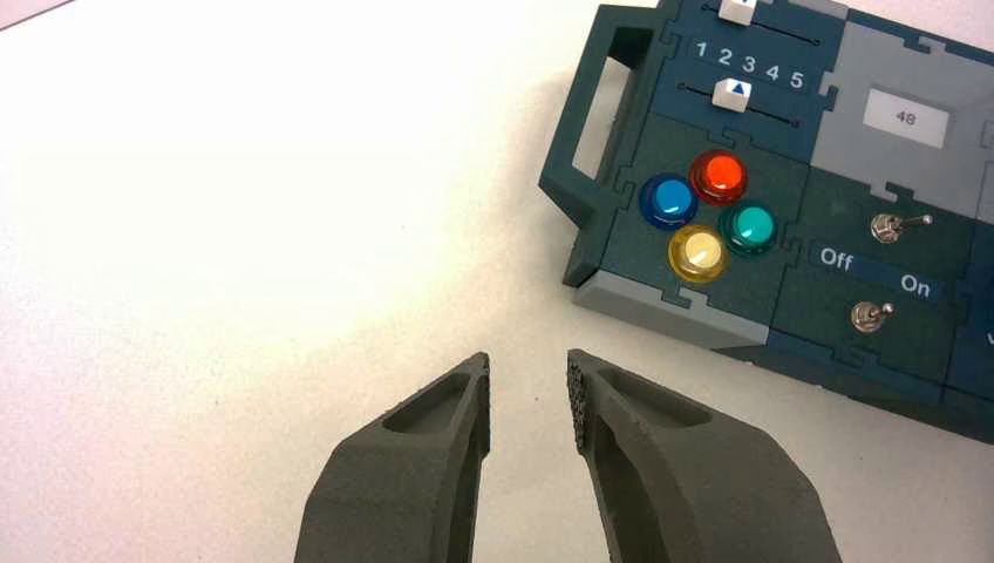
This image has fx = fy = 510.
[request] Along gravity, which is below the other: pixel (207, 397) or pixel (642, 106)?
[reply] Pixel (207, 397).
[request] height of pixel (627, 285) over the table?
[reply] Roughly 86 mm.
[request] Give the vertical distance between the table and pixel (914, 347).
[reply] Roughly 87 mm.
